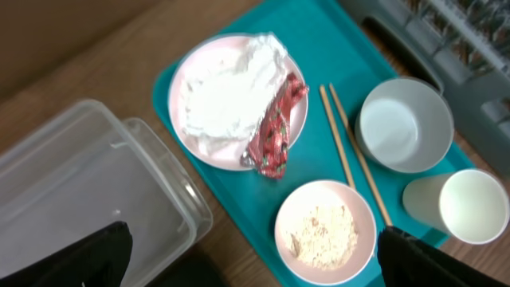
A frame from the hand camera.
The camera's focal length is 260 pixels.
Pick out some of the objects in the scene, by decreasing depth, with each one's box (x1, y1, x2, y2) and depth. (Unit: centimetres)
1. teal tray: [153, 0, 473, 287]; 38.1 cm
2. white bowl: [355, 78, 454, 173]; 36.5 cm
3. wooden chopstick: [320, 85, 355, 190]; 36.3 cm
4. wooden chopstick: [329, 83, 393, 226]; 35.7 cm
5. pink plate: [168, 34, 308, 171]; 35.4 cm
6. crumpled white plastic wrapper: [181, 34, 288, 154]; 34.9 cm
7. clear plastic bin: [0, 100, 213, 286]; 34.7 cm
8. pink plate: [275, 180, 376, 285]; 32.3 cm
9. red wrapper: [247, 73, 309, 179]; 31.7 cm
10. gray dish rack: [339, 0, 510, 178]; 29.9 cm
11. white cup: [403, 169, 510, 244]; 27.6 cm

